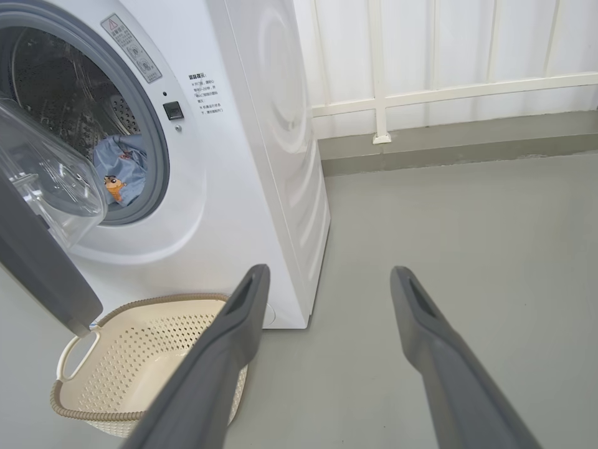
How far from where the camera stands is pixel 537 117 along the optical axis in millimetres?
1112

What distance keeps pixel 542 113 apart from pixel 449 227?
801 mm

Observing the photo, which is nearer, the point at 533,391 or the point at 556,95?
the point at 533,391

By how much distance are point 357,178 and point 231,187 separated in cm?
78.6

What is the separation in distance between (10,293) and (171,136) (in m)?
1.01

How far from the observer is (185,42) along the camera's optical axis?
342 millimetres

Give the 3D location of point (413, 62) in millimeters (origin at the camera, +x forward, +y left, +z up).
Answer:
(1076, -416, 592)

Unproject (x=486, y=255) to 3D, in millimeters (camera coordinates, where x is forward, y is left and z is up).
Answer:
(672, -431, -73)

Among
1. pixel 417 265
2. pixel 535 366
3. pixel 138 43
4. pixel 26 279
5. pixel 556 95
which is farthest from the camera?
pixel 556 95

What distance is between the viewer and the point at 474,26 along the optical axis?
975 millimetres

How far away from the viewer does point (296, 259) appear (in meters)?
0.56

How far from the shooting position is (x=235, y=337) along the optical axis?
7.9 centimetres

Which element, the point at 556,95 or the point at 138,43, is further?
the point at 556,95

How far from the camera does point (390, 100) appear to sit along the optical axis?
43.58 inches

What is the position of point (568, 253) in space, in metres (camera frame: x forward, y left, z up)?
(0.619, -0.589, -0.064)

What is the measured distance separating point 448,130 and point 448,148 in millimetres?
154

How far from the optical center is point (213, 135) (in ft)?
1.31

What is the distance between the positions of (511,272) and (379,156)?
0.66 metres

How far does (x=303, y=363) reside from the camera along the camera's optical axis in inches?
22.05

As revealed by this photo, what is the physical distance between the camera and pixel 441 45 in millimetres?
1027

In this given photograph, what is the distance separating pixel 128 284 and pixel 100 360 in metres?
0.14

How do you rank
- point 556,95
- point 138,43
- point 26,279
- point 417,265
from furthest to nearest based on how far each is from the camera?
1. point 556,95
2. point 417,265
3. point 138,43
4. point 26,279

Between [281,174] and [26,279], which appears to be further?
[281,174]
